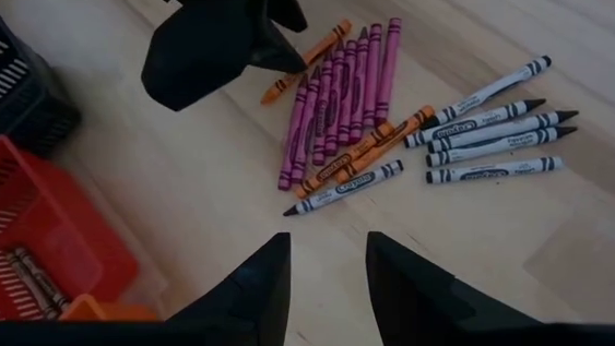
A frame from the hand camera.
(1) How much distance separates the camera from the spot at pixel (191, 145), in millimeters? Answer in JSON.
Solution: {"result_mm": 293}
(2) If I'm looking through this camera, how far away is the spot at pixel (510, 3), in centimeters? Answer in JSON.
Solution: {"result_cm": 26.0}
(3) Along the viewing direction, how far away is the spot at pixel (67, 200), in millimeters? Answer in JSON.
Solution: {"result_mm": 264}
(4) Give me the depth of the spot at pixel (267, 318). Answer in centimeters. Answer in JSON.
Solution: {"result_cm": 6.5}
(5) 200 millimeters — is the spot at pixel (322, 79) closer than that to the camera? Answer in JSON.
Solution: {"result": false}
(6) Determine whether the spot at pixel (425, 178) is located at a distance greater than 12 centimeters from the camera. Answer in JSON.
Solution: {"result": true}
